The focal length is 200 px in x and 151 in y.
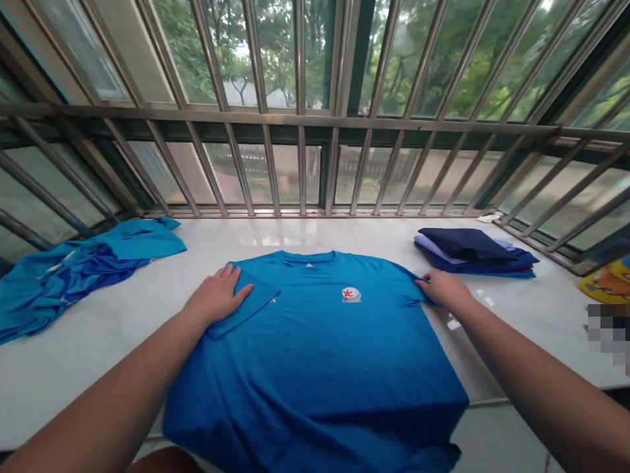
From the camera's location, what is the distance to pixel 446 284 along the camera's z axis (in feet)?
1.394

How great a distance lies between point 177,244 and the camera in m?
0.655

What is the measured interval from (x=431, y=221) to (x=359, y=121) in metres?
0.581

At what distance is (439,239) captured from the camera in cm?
57.3

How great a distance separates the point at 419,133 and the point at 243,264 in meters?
0.733

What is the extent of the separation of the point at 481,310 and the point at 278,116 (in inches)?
28.17

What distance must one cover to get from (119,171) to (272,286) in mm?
754

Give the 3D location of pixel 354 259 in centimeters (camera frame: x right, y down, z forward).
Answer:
(12.0, 9.2, 61.3)

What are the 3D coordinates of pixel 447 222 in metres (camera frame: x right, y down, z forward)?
(0.564, -0.076, 0.831)

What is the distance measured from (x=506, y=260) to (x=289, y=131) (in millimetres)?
781

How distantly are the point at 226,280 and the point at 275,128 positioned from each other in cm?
57.8

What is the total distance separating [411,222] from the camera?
82.2 centimetres

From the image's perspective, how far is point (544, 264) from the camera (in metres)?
0.657

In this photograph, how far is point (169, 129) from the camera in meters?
0.608

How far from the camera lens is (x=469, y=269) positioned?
0.529m

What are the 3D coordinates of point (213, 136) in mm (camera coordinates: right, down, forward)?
(-302, -394, 609)

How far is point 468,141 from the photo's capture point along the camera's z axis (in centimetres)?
61.2

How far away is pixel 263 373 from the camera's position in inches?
14.20
